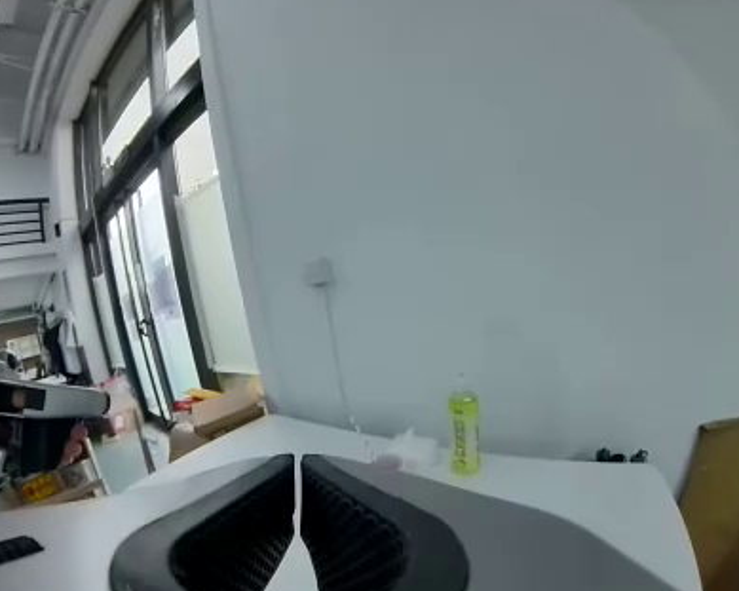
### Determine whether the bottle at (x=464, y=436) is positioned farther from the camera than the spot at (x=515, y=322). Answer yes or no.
No

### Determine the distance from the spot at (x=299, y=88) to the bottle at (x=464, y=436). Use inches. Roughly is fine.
About 43in

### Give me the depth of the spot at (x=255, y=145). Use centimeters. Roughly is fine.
About 93cm

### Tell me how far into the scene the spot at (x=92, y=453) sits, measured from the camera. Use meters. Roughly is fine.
About 0.67m

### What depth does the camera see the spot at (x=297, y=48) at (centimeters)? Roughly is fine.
About 81cm

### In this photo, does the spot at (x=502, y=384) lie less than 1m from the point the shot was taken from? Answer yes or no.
Yes

